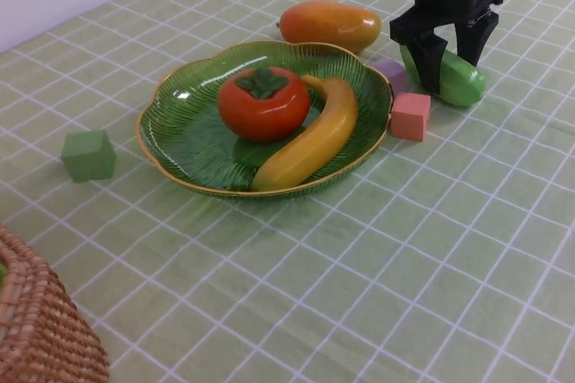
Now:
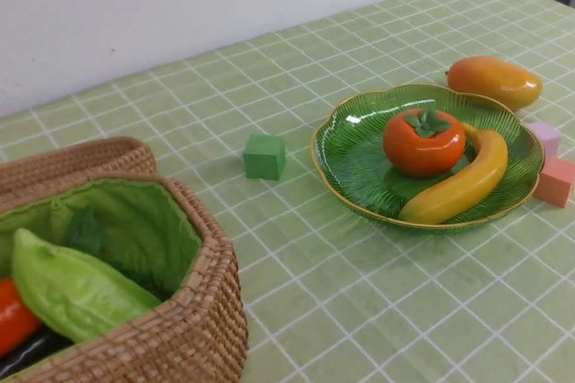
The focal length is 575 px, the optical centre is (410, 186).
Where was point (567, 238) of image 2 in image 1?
[429, 171]
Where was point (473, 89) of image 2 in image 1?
[309, 37]
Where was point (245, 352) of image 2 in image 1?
[105, 368]
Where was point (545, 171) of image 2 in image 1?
[395, 108]
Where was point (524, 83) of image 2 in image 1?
[361, 21]
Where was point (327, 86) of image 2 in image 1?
[151, 64]
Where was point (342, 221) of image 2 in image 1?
[191, 206]
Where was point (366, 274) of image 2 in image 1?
[227, 256]
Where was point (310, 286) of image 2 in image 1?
[167, 283]
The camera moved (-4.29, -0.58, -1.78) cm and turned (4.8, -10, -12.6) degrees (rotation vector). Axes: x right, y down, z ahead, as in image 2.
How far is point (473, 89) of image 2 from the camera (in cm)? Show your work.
Match in image 1: (309, 37)
Lens distortion: small
Corrected for the turn = (309, 37) rotated by (-4.8, 10, 12.6) degrees = (439, 81)
Shift in x = 439 - 473 = -34 px
Pixels from centre = 439 - 410 = 29 px
Depth = (focal length × move right - pixels from centre × move ahead) / shift = (575 × (-4.29) - 29 × (-1.78)) / (-34) = (-2466.75 - (-51.62)) / (-34) = -2415.13 / (-34) = 71.0 cm
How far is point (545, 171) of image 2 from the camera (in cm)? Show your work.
Match in image 1: (395, 108)
Lens distortion: small
Corrected for the turn = (395, 108) rotated by (-4.8, 10, 12.6) degrees = (507, 165)
Shift in x = 507 - 545 = -38 px
Pixels from centre = 507 - 410 = 97 px
Depth = (focal length × move right - pixels from centre × move ahead) / shift = (575 × (-4.29) - 97 × (-1.78)) / (-38) = (-2466.75 - (-172.66)) / (-38) = -2294.09 / (-38) = 60.4 cm
